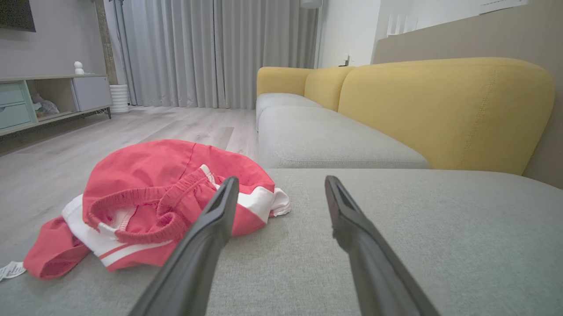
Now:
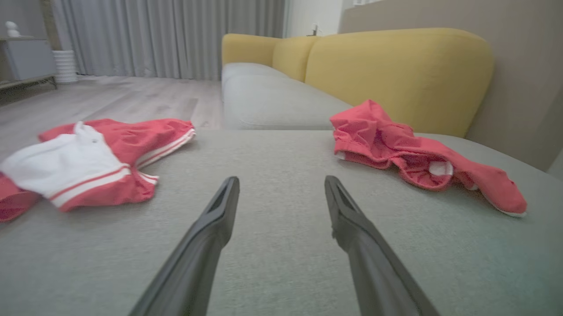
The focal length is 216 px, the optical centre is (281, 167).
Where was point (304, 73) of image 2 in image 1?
[337, 103]
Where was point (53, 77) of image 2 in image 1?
[108, 108]
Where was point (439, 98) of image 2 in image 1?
[493, 132]
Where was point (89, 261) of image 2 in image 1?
out of view
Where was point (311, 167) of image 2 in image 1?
hidden
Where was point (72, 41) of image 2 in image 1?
[127, 76]
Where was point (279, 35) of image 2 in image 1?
[311, 65]
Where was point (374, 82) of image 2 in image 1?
[415, 114]
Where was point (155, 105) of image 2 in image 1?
[195, 133]
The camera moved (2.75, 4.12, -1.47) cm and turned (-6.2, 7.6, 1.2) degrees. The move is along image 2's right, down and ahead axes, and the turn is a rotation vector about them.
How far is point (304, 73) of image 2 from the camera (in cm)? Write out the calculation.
Match in image 1: (337, 103)
Lens distortion: small
With the camera's turn undone = (337, 103) rotated by (6.2, -7.6, -1.2) degrees = (307, 78)
Shift in y = 78 - 73 = 5 px, too small to triangulate
Depth ≈ 173.3 cm
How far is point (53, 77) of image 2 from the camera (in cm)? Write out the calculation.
Match in image 1: (108, 108)
Lens distortion: too large to triangulate
Depth ≈ 217.5 cm
